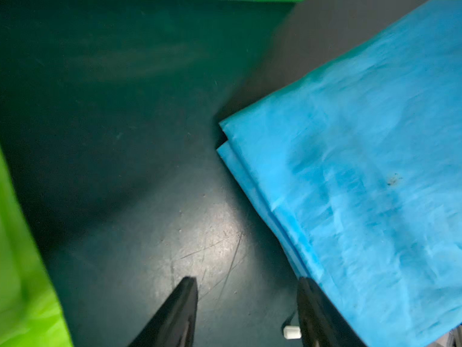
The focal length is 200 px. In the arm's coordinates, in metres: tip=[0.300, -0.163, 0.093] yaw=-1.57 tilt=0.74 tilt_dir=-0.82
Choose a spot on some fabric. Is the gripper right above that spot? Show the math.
Fabric: at (382, 162)
Spot straight below the gripper: (193, 244)
Offset right in the picture ≈ 0.116 m
Offset up in the picture ≈ 0.061 m
Picture right, in the arm's axes = (cos(yaw), sin(yaw)) = (cos(-1.57), sin(-1.57)) = (0.001, -1.000)
Picture up, in the arm's axes = (-sin(yaw), cos(yaw)) = (1.000, 0.001)
Move = offset right × picture right + offset up × picture up = 0.116 × (0.001, -1.000) + 0.061 × (1.000, 0.001) = (0.061, -0.116) m
Goal = tip + move = (0.300, -0.163) + (0.061, -0.116) = (0.361, -0.279) m
Distance to move = √(0.061² + (-0.116)²) = 0.131 m
Lined up (within 0.02 m)? 0.131 ≥ 0.02, so no
